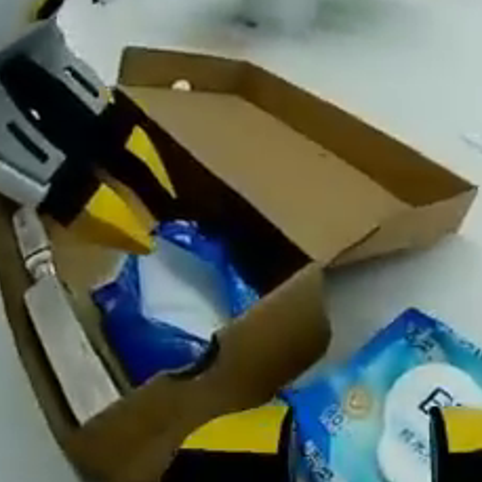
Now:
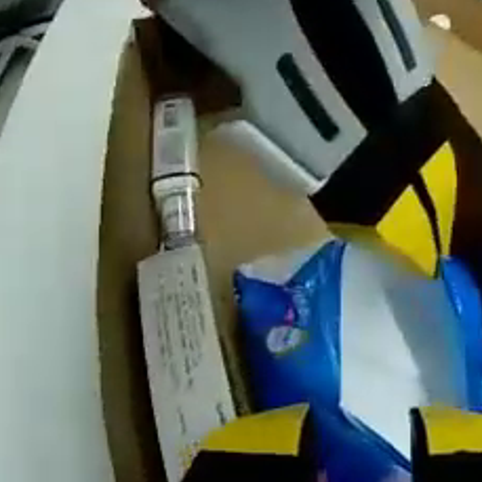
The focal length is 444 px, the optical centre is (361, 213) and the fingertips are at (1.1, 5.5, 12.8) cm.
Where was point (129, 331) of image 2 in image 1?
[34, 345]
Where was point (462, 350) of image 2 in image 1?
[218, 275]
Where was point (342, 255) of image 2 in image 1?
[136, 260]
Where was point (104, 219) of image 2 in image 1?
[3, 290]
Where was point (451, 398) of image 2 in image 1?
[216, 302]
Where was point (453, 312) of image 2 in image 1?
[196, 254]
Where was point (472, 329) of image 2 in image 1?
[214, 259]
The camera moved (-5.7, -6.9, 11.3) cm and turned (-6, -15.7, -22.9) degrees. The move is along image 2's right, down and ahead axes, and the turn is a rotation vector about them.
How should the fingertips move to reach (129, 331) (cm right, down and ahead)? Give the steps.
Same point in image 1: (34, 345)
Lens distortion: too large to triangulate
Depth by eye ≈ 13.7 cm
Right of the camera ≈ -8.2 cm
Down from the camera ≈ 4.1 cm
From the fingertips = (right, down, depth) - fingertips = (-8.2, 4.1, 13.7) - (1.1, 5.5, 12.8) = (-9.3, -1.4, 0.9) cm
Is that point where the fingertips would close? no
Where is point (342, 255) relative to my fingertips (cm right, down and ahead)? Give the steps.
Same point in image 1: (136, 260)
Lens distortion: too large to triangulate
Depth by eye ≈ 14.3 cm
Right of the camera = (x - centre x) * depth / focal length = (342 - 361) * 14.3 / 444 = -0.6 cm
Down from the camera = (y - centre y) * depth / focal length = (255 - 213) * 14.3 / 444 = 1.4 cm
From the fingertips = (right, down, depth) - fingertips = (-0.6, 1.4, 14.3) - (1.1, 5.5, 12.8) = (-1.7, -4.1, 1.5) cm
Is that point where the fingertips would close? no
